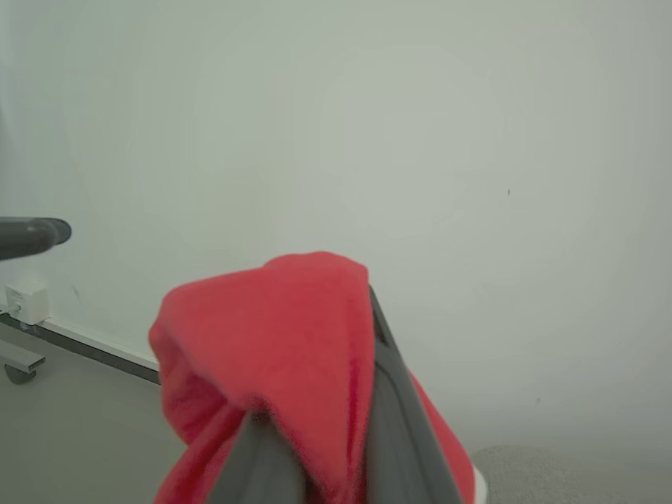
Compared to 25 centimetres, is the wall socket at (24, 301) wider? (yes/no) no
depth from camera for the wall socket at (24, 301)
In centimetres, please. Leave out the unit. 86.1
